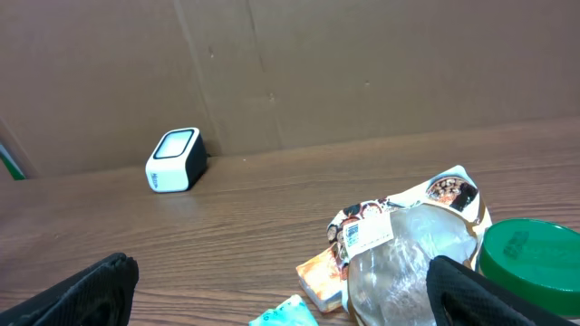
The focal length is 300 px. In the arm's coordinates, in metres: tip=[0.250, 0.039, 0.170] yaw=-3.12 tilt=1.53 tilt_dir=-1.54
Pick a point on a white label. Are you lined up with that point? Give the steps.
White label: pixel (368, 233)
Spot straight below the gripper: below the image
Gap right in the image ≈ 0.050 m
Gap up in the image ≈ 0.137 m
Image right, in the arm's axes = (cos(yaw), sin(yaw)) = (cos(-3.12), sin(-3.12)) = (-1.000, -0.022)
Image up, in the arm's axes = (-sin(yaw), cos(yaw)) = (0.022, -1.000)
Move = gap right * image right + gap up * image up = 0.050 * (-1.000, -0.022) + 0.137 * (0.022, -1.000) = (-0.047, -0.138) m
New position = tip + move = (0.250, 0.039) + (-0.047, -0.138) = (0.203, -0.099) m
Length of the move = sqrt((-0.047)^2 + (-0.138)^2) = 0.146 m
Lined up (within 0.02 m)? 0.146 >= 0.02, so no
